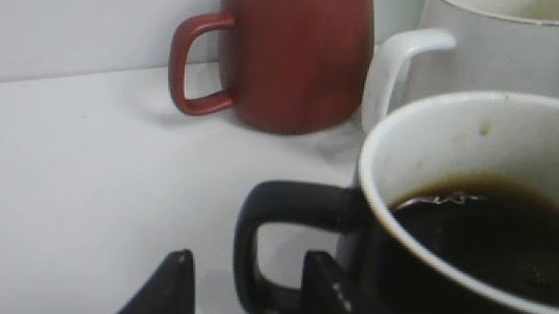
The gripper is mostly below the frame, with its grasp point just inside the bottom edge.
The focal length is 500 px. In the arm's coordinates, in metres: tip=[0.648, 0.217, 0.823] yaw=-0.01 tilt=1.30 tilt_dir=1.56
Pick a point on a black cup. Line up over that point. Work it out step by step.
Black cup: at (464, 262)
Going straight down, the gripper lands: below the image
Gap right in the image ~ 0.064 m
Gap up in the image ~ 0.025 m
Image right, in the arm's axes = (cos(yaw), sin(yaw)) = (cos(-0.01), sin(-0.01)) = (1.000, -0.010)
Image up, in the arm's axes = (-sin(yaw), cos(yaw)) = (0.010, 1.000)
Move = gap right * image right + gap up * image up = 0.064 * (1.000, -0.010) + 0.025 * (0.010, 1.000) = (0.064, 0.024) m
New position = tip + move = (0.648, 0.217) + (0.064, 0.024) = (0.712, 0.241) m
Length of the move = sqrt(0.064**2 + 0.024**2) = 0.068 m
Already lined up (within 0.02 m)? 0.068 >= 0.02, so no
